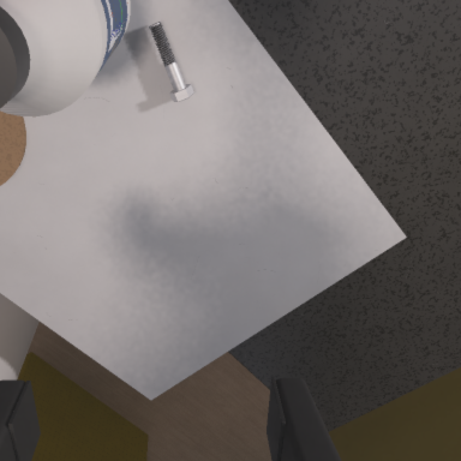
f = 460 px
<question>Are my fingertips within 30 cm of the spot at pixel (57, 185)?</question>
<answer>yep</answer>
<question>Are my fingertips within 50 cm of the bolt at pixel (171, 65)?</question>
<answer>yep</answer>
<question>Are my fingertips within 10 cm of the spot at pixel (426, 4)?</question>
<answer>nope</answer>
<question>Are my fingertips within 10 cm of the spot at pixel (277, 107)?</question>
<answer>nope</answer>
